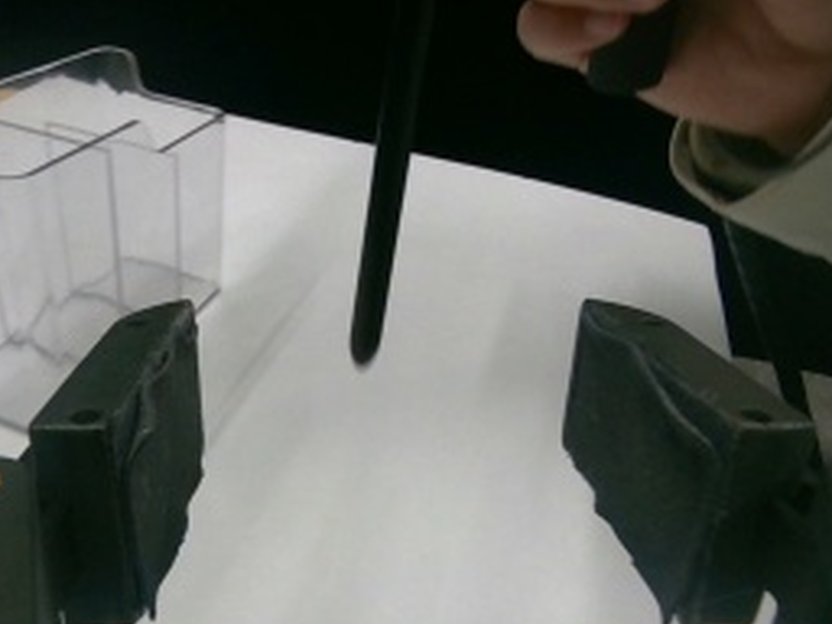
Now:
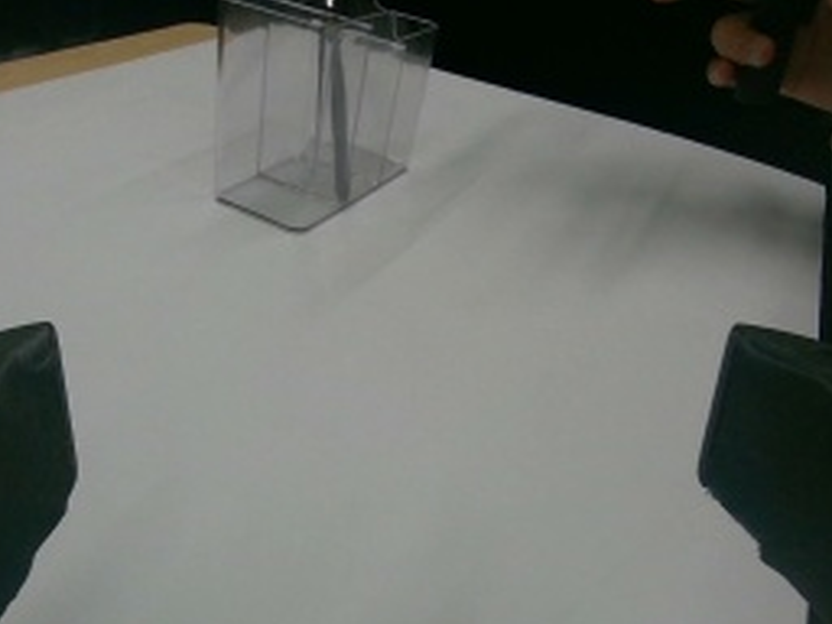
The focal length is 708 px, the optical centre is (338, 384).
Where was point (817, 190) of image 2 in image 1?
[700, 235]
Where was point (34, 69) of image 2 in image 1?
out of view
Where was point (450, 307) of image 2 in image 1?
[278, 535]
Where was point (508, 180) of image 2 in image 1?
[353, 282]
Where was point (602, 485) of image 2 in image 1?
out of view
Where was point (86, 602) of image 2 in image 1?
out of view
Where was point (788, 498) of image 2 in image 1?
on the gripper
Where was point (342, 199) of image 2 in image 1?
hidden
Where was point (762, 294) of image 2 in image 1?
hidden
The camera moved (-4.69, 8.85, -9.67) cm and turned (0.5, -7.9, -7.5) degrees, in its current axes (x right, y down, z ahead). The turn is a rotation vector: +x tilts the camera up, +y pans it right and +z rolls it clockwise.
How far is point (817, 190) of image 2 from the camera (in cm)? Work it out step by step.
Same point in image 1: (700, 235)
Lens distortion: small
Without the rotation = (700, 235) rotated by (-0.5, 7.9, 7.5) degrees = (851, 288)
Shift in y = 288 - 190 = 98 px
Pixels from centre = 288 - 384 = -96 px
Depth = (focal length * move down - pixels from centre * move ahead) / shift = (708 * 8.85 - (-96) * (-9.67)) / 98 = (6265.8 - 928.32) / 98 = 5337.48 / 98 = 54.5 cm
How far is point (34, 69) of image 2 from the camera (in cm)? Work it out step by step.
Same point in image 1: out of view, so can't triangulate
Depth by eye ≈ 55.3 cm
